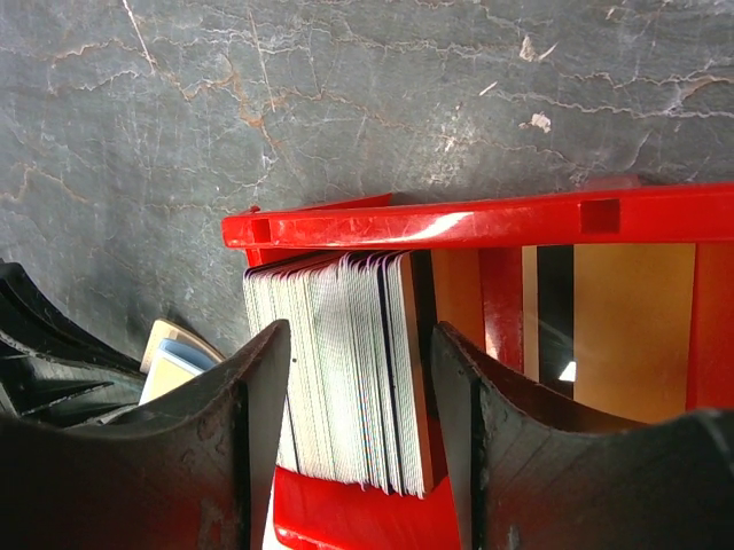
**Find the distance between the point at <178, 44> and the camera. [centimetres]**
The depth is 23.6 centimetres.

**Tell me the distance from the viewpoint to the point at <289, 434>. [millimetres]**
That's 182 millimetres.

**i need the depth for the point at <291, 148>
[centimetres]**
Approximately 21.6 centimetres.

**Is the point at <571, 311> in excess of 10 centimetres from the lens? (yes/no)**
yes

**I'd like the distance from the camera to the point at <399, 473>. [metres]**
About 0.158 metres from the camera.

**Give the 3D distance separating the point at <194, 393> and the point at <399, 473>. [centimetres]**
Close to 9.7 centimetres.

